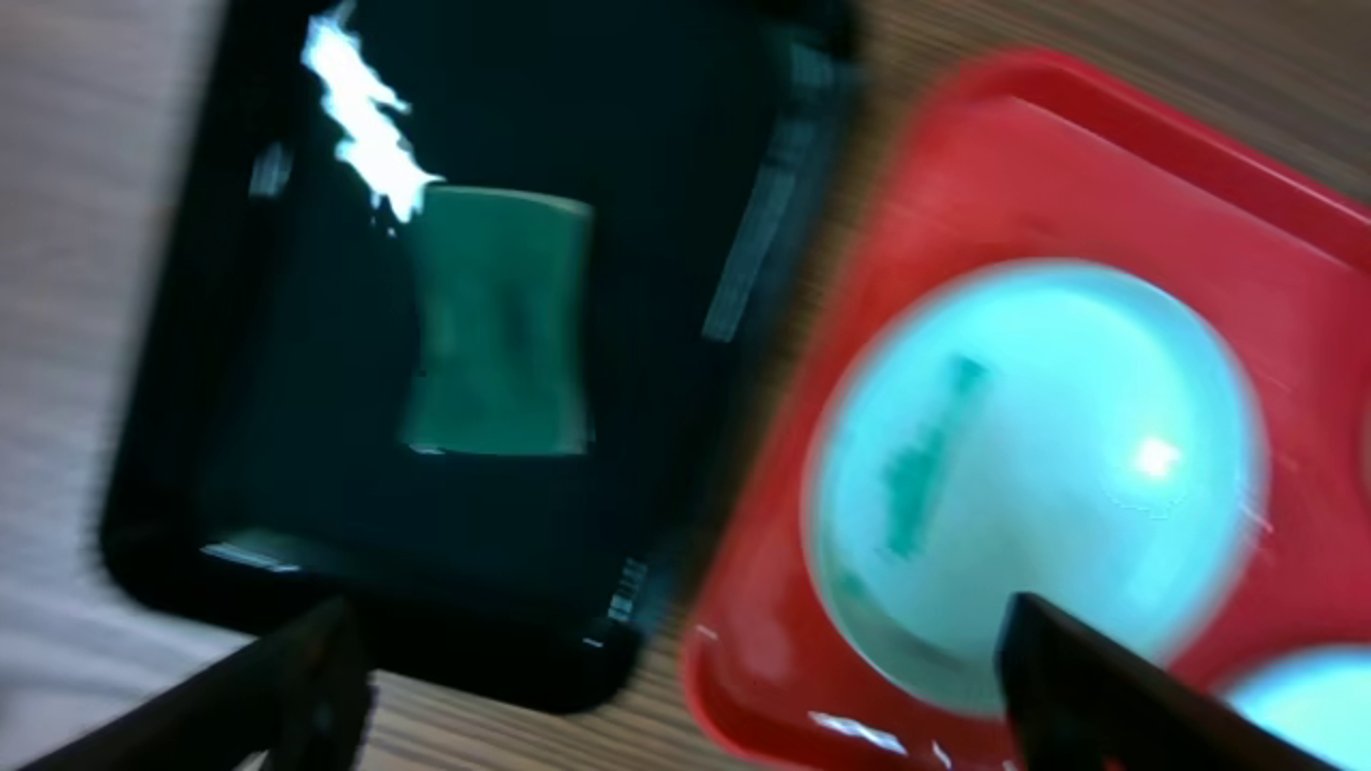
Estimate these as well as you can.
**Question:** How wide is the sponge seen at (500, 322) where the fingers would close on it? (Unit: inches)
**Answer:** It's about 2.2 inches across.

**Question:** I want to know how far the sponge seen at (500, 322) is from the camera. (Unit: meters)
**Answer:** I'd estimate 0.257 meters.

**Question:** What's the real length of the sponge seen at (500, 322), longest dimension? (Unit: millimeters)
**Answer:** I'd guess 98 millimeters.

